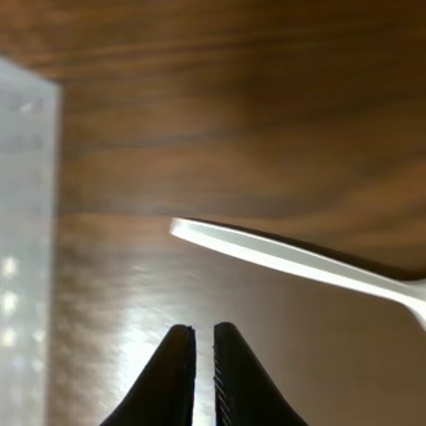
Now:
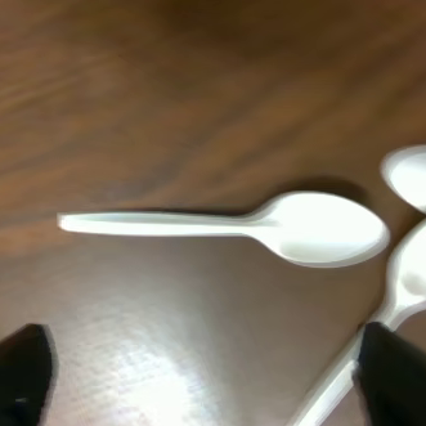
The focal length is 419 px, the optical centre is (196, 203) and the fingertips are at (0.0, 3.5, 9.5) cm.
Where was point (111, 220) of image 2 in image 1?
[234, 241]
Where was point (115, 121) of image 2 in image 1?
[279, 119]
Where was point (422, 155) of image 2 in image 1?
out of view
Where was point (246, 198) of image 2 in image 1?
[415, 259]
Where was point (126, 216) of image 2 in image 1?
[255, 240]
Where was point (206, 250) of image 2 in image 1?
[347, 304]
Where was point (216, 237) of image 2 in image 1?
[364, 295]
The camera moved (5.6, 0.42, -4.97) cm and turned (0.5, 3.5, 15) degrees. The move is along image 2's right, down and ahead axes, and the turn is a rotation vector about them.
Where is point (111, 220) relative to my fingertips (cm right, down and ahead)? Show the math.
In image 1: (234, 241)
Lens distortion: small
Without the rotation = (234, 241) rotated by (-0.5, -3.5, -15) degrees = (218, 237)
Shift in x = 218 - 111 = 107 px
Pixels from centre = 218 - 196 = 22 px
Depth = (focal length × move right - pixels from centre × move ahead) / shift = (419 × 5.6 - 22 × (-4.97)) / 107 = (2346.4 - (-109.34)) / 107 = 2455.74 / 107 = 23.0 cm
Right of the camera = (x - centre x) × depth / focal length = (111 - 196) × 23.0 / 419 = -4.7 cm
Down from the camera = (y - centre y) × depth / focal length = (220 - 203) × 23.0 / 419 = 0.9 cm
Offset = (right, down, depth) - fingertips = (-4.7, 0.9, 23.0) - (0.0, 3.5, 9.5) = (-4.7, -2.6, 13.5) cm
Between the fingers? no
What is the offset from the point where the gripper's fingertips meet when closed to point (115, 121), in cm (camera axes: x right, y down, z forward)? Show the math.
In image 1: (279, 119)
Lens distortion: small
Without the rotation = (279, 119) rotated by (-0.5, -3.5, -15) degrees = (229, 108)
Shift in x = 229 - 115 = 114 px
Pixels from centre = 229 - 196 = 33 px
Depth = (focal length × move right - pixels from centre × move ahead) / shift = (419 × 5.6 - 33 × (-4.97)) / 114 = (2346.4 - (-164.01)) / 114 = 2510.41 / 114 = 22.0 cm
Right of the camera = (x - centre x) × depth / focal length = (115 - 196) × 22.0 / 419 = -4.3 cm
Down from the camera = (y - centre y) × depth / focal length = (121 - 203) × 22.0 / 419 = -4.3 cm
Offset = (right, down, depth) - fingertips = (-4.3, -4.3, 22.0) - (0.0, 3.5, 9.5) = (-4.3, -7.8, 12.5) cm
Between the fingers? no
